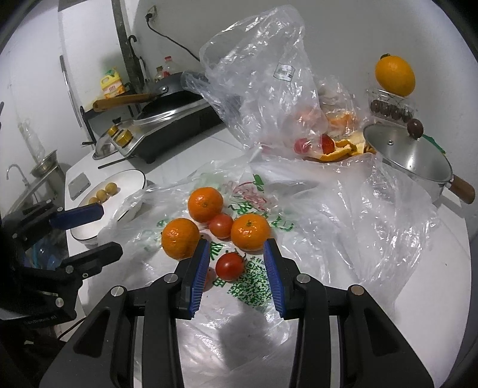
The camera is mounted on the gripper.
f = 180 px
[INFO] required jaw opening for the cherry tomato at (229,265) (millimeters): 26
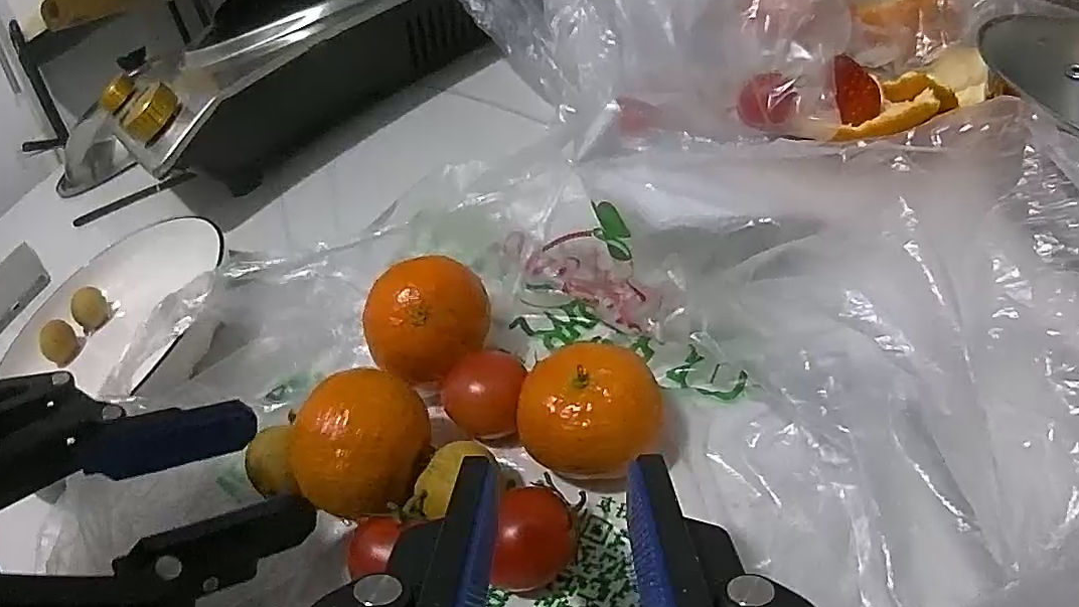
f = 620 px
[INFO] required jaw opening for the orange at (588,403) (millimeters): 40
